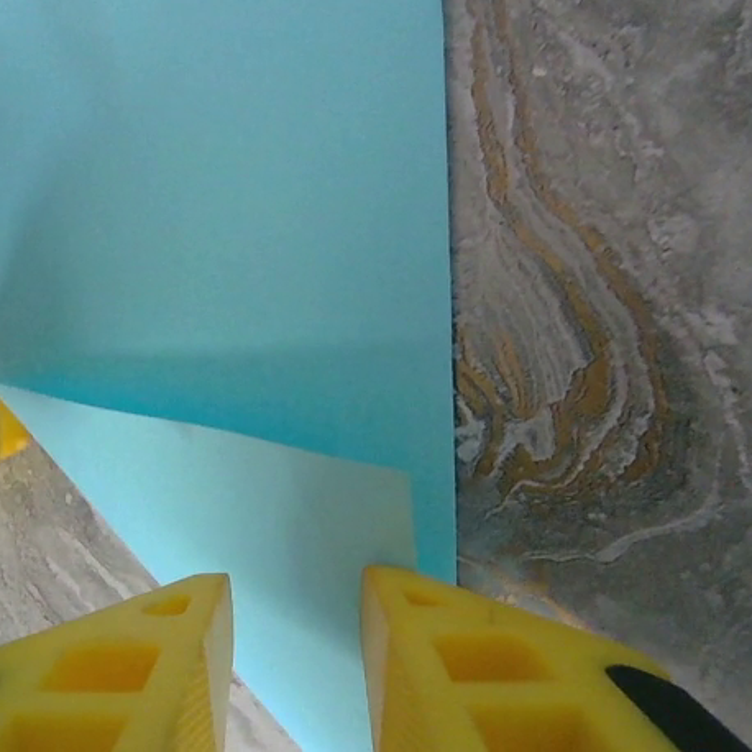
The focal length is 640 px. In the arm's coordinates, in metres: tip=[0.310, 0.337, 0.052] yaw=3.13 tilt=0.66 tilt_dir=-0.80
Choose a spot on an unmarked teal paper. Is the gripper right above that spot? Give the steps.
Unmarked teal paper: at (291, 521)
Spot straight below the gripper: (377, 547)
Gap right in the picture ≈ -0.018 m
Gap up in the picture ≈ 0.003 m
Picture right, in the arm's axes = (cos(yaw), sin(yaw)) = (cos(3.13), sin(3.13)) = (-1.000, 0.012)
Picture up, in the arm's axes = (-sin(yaw), cos(yaw)) = (-0.012, -1.000)
Move = gap right · picture right + gap up · picture up = -0.018 · (-1.000, 0.012) + 0.003 · (-0.012, -1.000) = (0.018, -0.003) m
Goal = tip + move = (0.310, 0.337) + (0.018, -0.003) = (0.328, 0.334) m
Distance to move = √(0.018² + (-0.003)²) = 0.018 m
Lined up (within 0.02 m)? 0.018 < 0.02, so yes
